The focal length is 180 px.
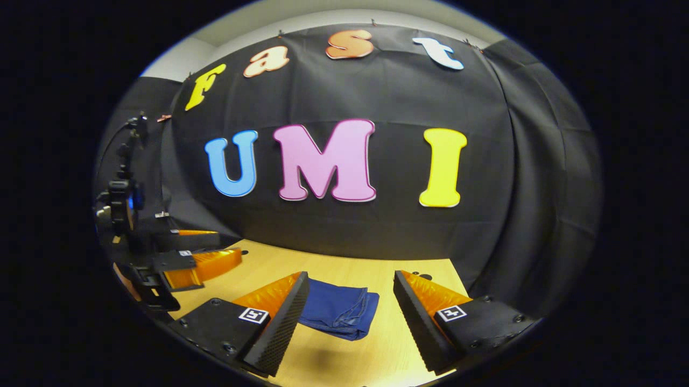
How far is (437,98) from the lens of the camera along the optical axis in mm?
475

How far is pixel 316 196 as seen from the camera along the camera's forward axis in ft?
2.130

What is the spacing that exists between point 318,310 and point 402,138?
0.692 metres

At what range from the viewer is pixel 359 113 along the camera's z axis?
0.539m

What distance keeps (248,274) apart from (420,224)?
0.738 meters

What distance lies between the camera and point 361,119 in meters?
0.542

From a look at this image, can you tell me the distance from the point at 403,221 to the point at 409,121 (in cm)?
41.6

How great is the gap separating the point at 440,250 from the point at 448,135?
523 mm

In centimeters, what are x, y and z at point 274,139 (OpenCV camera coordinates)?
(-28.4, -26.6, 61.5)

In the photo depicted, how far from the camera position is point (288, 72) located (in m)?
0.518

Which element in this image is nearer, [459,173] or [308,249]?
[459,173]

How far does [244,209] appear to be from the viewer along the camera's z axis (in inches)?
29.50

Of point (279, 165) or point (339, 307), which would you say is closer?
point (339, 307)

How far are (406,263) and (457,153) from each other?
53.9 cm

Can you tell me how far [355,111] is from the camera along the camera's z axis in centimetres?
53.9

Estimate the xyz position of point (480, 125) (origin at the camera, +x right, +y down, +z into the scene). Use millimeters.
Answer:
(537, -325, 464)

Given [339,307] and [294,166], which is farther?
[294,166]

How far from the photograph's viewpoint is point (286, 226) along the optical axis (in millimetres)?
731

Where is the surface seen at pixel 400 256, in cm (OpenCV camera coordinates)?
(23.5, 28.7, 67.3)

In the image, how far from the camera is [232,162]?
26.48 inches

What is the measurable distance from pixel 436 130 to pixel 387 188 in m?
0.302
